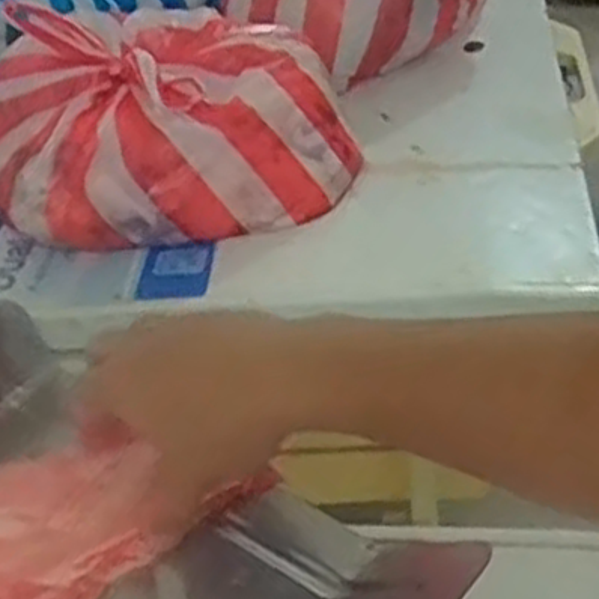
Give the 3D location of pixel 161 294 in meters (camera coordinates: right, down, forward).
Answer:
(-0.118, -0.005, 0.913)

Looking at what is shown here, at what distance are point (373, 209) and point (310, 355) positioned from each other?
20.03 inches

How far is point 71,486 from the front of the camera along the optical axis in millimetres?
542

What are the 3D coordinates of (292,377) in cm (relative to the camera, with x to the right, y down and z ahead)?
(-0.3, 3.4, 46.3)

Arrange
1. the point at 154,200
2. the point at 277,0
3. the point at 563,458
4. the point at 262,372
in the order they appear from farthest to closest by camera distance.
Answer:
1. the point at 277,0
2. the point at 154,200
3. the point at 262,372
4. the point at 563,458

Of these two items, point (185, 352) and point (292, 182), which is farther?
point (292, 182)

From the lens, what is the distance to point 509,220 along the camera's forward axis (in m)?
0.925

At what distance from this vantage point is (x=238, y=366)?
0.476 metres

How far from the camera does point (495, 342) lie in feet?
1.365

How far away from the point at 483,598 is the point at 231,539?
0.526ft

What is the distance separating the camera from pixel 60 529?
0.528 meters

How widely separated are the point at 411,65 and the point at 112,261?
1.383ft

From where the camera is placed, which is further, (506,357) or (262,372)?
(262,372)

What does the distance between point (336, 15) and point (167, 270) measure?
1.109ft

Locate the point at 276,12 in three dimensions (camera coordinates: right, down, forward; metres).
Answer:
(-0.024, -0.299, 1.096)

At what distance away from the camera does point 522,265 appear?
89.3cm

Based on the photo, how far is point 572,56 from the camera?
116.6 centimetres

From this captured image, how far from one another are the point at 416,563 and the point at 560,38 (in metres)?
0.863

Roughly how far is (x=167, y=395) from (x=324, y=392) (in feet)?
0.254

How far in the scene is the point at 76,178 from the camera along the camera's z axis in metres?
0.915

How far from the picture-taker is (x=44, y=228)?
903 millimetres

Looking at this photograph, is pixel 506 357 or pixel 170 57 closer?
pixel 506 357

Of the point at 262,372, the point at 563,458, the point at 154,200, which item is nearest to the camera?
the point at 563,458
